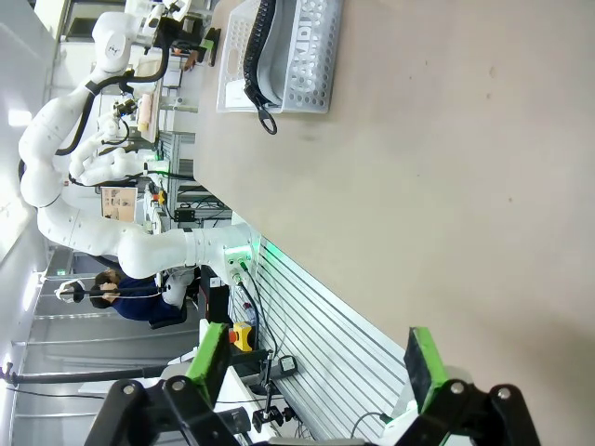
depth of the point at (x=279, y=180) relative to the point at (x=353, y=118), how much more
Reply in plain English.
Roughly 16.2 cm.
Estimate the depth separation of the point at (x=243, y=327) relative to the point at (x=344, y=35). Reply in plain English.
The gap is 53.2 cm.
From the camera's point of view, which is nearer: the basket seen at (x=232, y=57) or the point at (x=509, y=155)? Reply in plain English.
That would be the point at (x=509, y=155).
I want to know how far the basket seen at (x=232, y=57) is from the point at (x=333, y=167). Reply in plain English.
Approximately 33.0 cm.
In this picture, how far from the camera is the point at (x=333, y=167)? Reply in plain English.
Close to 42.1 cm.
The point at (x=326, y=139) closer than 30 cm to the lens? Write 1 for yes and 0 for no.
0
How far off is the point at (x=353, y=118) from the point at (x=279, y=180)? Reply in plain English.
About 19.3 cm apart.
What is the Euclidean distance between the point at (x=509, y=155) and the point at (x=326, y=139)? Reply in plain English.
It comes to 25.1 cm.
